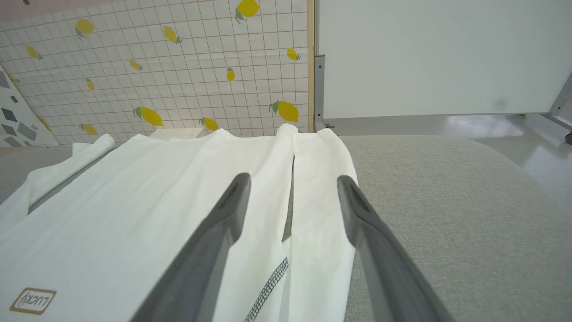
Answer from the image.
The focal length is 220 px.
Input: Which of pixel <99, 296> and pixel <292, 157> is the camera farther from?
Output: pixel <292, 157>
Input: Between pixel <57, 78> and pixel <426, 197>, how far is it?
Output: 1.328 m
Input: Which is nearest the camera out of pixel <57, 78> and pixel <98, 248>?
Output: pixel <98, 248>
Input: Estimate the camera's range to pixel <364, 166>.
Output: 0.324 m
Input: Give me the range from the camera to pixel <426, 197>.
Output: 0.269 m
